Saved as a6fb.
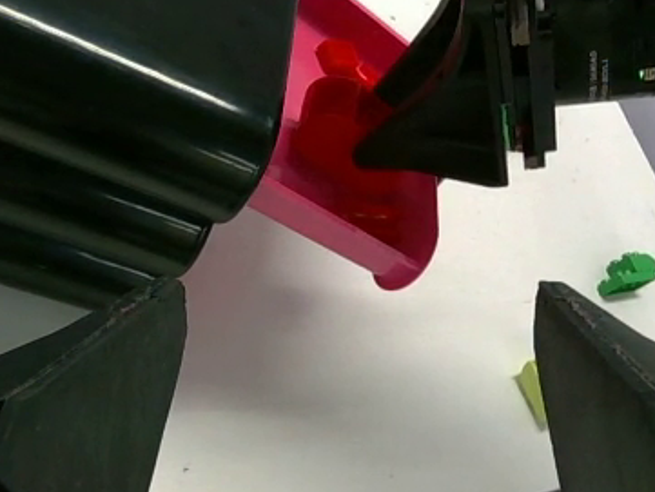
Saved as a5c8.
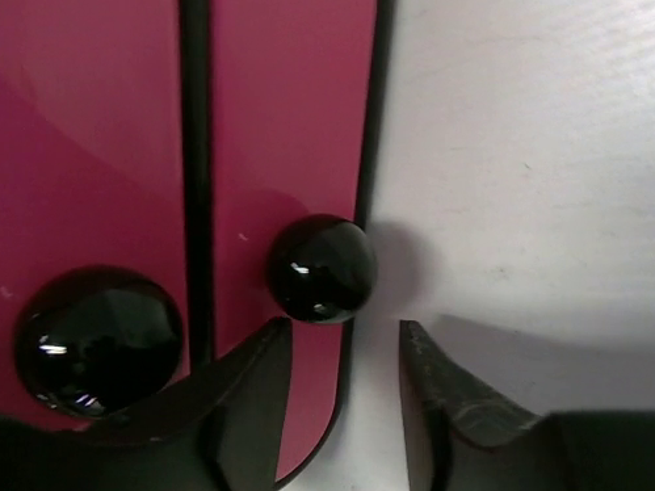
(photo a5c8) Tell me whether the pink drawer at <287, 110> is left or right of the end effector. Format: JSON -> {"result": "left"}
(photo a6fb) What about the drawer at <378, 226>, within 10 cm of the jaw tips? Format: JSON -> {"result": false}
